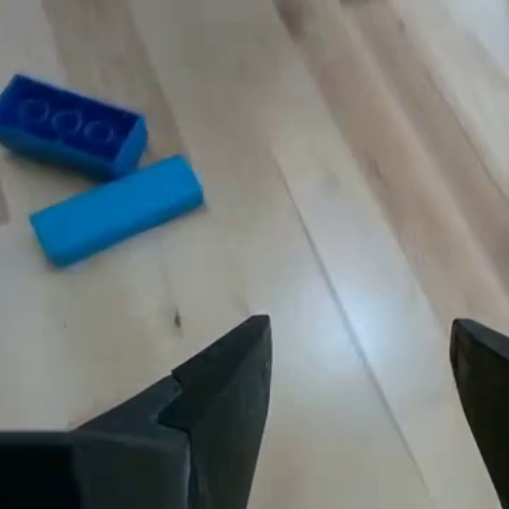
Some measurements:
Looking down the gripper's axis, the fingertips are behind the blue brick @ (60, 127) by 13.0 cm.
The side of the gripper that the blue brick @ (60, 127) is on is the left.
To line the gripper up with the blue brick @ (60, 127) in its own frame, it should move 13.7 cm left and 3.7 cm up.
